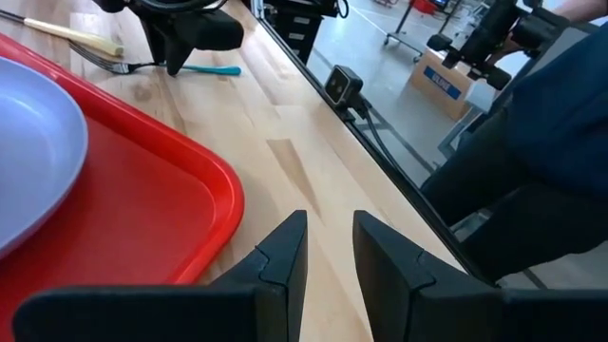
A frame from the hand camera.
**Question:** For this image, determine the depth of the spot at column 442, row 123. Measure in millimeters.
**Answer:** 2828mm

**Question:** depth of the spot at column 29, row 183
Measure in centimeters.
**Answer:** 21.4cm

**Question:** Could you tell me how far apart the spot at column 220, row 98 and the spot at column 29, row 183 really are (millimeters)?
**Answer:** 226mm

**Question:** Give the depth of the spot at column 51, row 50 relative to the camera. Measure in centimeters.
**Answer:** 35.3cm

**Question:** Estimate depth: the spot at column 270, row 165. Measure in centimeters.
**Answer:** 33.4cm

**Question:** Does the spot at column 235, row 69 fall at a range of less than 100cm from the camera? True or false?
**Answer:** true

